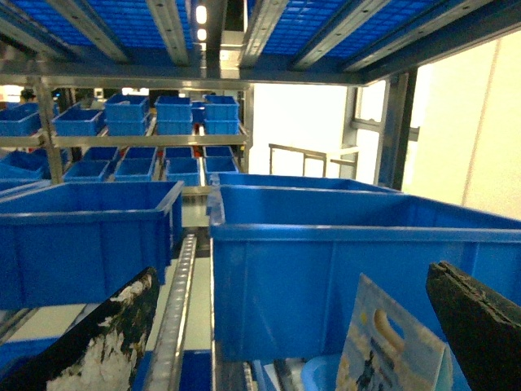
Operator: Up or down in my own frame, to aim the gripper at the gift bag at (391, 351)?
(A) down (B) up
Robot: A
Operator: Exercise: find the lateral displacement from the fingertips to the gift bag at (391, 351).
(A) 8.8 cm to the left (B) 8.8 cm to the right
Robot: B
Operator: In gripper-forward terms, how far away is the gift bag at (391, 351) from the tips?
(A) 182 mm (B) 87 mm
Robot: B
